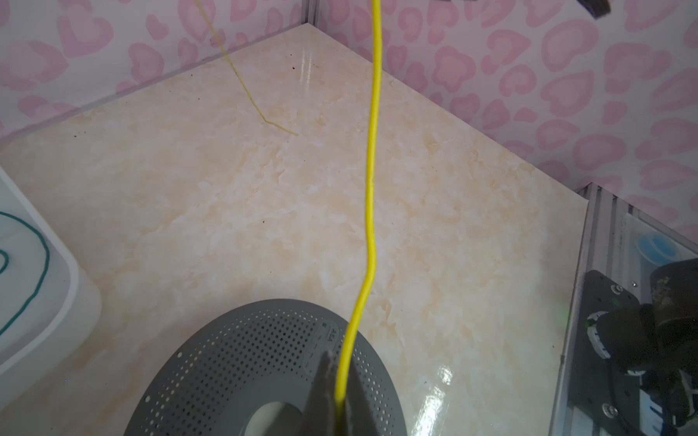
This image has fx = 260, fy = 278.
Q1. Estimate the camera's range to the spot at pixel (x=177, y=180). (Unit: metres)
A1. 0.343

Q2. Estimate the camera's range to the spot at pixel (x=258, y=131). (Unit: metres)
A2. 0.420

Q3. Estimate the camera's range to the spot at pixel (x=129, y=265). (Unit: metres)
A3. 0.277

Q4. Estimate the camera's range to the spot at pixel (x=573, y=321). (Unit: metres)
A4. 0.370

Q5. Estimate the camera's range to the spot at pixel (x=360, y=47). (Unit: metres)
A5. 0.660

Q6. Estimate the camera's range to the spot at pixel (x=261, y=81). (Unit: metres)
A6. 0.487

